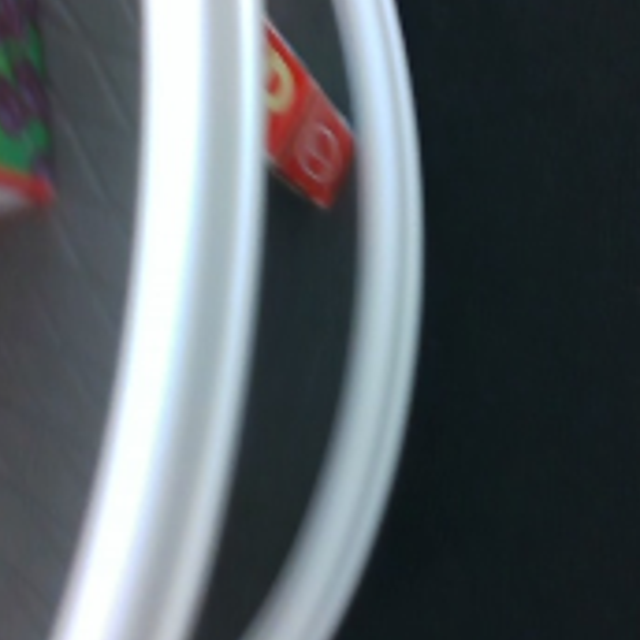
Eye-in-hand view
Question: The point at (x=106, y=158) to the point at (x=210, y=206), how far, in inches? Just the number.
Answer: 0.9

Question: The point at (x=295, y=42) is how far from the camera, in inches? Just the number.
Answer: 12.3

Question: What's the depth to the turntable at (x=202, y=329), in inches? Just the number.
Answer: 6.5

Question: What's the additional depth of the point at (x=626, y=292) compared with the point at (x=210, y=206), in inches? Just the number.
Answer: 5.3

